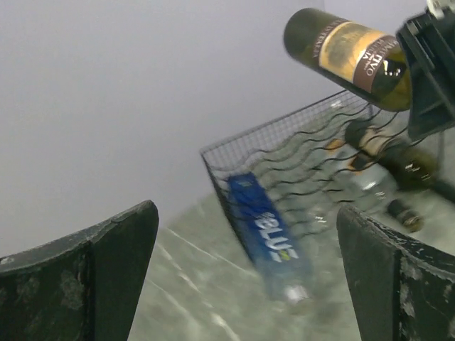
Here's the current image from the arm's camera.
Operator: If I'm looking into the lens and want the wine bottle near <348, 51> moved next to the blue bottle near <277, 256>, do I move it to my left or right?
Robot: right
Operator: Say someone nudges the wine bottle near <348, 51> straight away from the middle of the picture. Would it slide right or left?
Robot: right
